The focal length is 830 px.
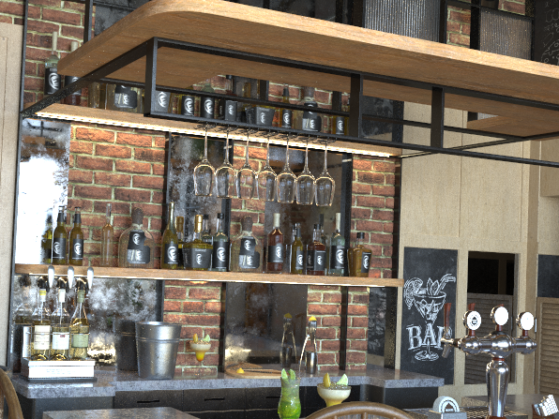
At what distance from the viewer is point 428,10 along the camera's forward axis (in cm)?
292

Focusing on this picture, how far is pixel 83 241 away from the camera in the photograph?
146 inches

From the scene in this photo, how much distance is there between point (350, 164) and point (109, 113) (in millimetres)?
1417

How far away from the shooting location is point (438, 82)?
2.88m

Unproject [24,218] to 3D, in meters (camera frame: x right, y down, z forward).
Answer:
(-1.12, 0.04, 3.54)

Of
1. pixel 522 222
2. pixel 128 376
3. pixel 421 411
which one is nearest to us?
pixel 421 411

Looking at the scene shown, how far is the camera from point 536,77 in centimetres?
279

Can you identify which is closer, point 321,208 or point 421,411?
point 421,411

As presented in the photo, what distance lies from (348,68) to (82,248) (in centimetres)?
151

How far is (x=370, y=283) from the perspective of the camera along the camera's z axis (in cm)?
435

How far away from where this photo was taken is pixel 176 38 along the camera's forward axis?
7.73ft

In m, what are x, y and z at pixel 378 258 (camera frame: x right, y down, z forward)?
(0.53, 0.27, 4.61)

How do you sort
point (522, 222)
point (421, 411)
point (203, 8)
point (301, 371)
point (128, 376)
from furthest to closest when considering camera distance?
point (522, 222) > point (301, 371) > point (128, 376) > point (421, 411) > point (203, 8)

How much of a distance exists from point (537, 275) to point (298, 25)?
3344 mm

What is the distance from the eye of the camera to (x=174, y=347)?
12.0ft

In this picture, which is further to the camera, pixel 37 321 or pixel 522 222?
pixel 522 222

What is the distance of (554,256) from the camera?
5.23 meters

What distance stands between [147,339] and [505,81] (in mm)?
1815

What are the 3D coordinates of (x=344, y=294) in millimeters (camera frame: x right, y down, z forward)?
(337, 451, 4448)

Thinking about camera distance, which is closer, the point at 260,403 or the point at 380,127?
the point at 260,403

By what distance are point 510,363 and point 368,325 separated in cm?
108

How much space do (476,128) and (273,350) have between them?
1.45 metres

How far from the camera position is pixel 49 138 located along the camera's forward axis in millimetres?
3617
